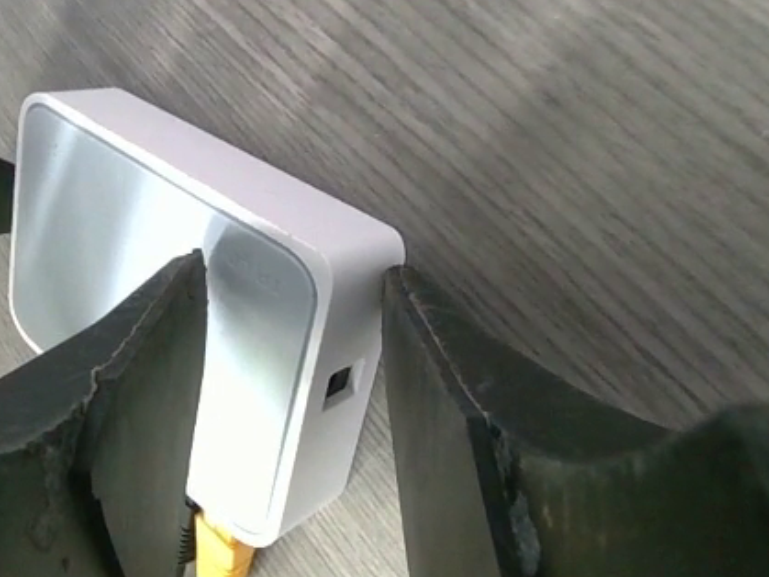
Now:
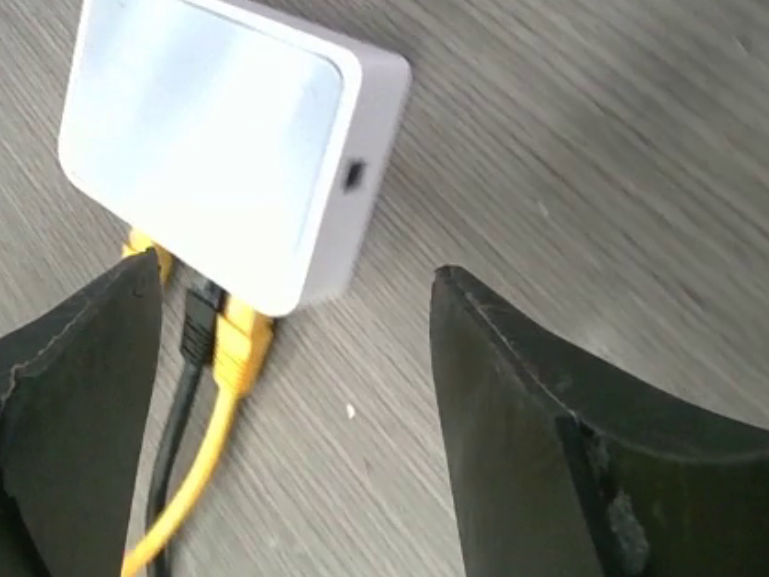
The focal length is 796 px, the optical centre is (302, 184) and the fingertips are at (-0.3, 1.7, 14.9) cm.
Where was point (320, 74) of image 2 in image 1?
[282, 267]
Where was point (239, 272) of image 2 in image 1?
[218, 487]
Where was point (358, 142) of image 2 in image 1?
[337, 351]
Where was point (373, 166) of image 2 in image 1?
[360, 368]
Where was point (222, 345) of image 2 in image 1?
[202, 548]
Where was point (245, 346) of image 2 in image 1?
[227, 555]
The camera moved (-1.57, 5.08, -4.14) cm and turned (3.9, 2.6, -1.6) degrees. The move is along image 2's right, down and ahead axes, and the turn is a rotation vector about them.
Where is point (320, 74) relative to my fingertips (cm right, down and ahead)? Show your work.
Same point in image 1: (282, 267)
Lens distortion: small
Without the rotation = (282, 267) rotated by (-3.9, -2.6, 1.6) degrees = (242, 321)
Disparity in y = 321 − 74 = 247 px
Pixels from centre = 321 − 184 = 137 px
Depth = (focal length × move down − pixels from centre × move ahead) ÷ disparity = (796 × 5.08 − 137 × (-4.14)) ÷ 247 = (4043.68 − (-567.18)) ÷ 247 = 4610.86 ÷ 247 = 18.7 cm
Right of the camera = (x − centre x) × depth ÷ focal length = (320 − 302) × 18.7 ÷ 796 = 0.4 cm
Down from the camera = (y − centre y) × depth ÷ focal length = (74 − 184) × 18.7 ÷ 796 = -2.6 cm
From the fingertips = (right, down, depth) − fingertips = (0.4, -2.6, 18.7) − (-0.3, 1.7, 14.9) = (0.7, -4.3, 3.8) cm
Between the fingers? no
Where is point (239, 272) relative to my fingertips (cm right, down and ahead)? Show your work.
Same point in image 1: (218, 487)
Lens distortion: small
Without the rotation = (218, 487) rotated by (-3.9, -2.6, 1.6) degrees = (169, 550)
Disparity in y = 550 − 272 = 278 px
Pixels from centre = 550 − 184 = 366 px
Depth = (focal length × move down − pixels from centre × move ahead) ÷ disparity = (796 × 5.08 − 366 × (-4.14)) ÷ 278 = (4043.68 − (-1515.24)) ÷ 278 = 5558.92 ÷ 278 = 20.0 cm
Right of the camera = (x − centre x) × depth ÷ focal length = (239 − 302) × 20.0 ÷ 796 = -1.6 cm
Down from the camera = (y − centre y) × depth ÷ focal length = (272 − 184) × 20.0 ÷ 796 = 2.2 cm
From the fingertips = (right, down, depth) − fingertips = (-1.6, 2.2, 20.0) − (-0.3, 1.7, 14.9) = (-1.3, 0.5, 5.1) cm
Between the fingers? no
